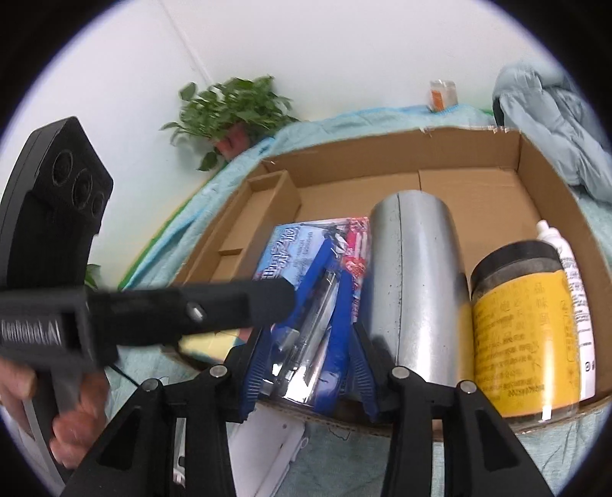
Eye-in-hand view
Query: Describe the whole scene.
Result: An open cardboard box sits on a pale blue cloth and holds a metallic cylinder, a yellow-labelled jar, a white tube and a blue-edged pouch. Black gripper parts fill the foreground, with a person's fingers visible at the left. Behind the box are a leafy potted plant, a puffy grey-blue garment and a white wall.
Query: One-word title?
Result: Box
Query: Tell which is farther away: the spot at pixel (238,271) or the spot at pixel (438,344). Answer in a sentence.
Result: That's the spot at pixel (238,271).
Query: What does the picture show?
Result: A hand-held gripper reaches into an open cardboard box holding a silver cylinder, a jar with a yellow label, a white tube and a clear pouch with blue edges.
Query: How much farther off is the plant seen at (237,111) than the cylinder seen at (417,275) in inches? Tell me briefly.
Result: Roughly 19.6 inches farther from the camera.
Query: So how much further back is the spot at pixel (190,124) than the spot at pixel (208,255), then in inches? Tell me briefly.
Result: Roughly 13.8 inches.
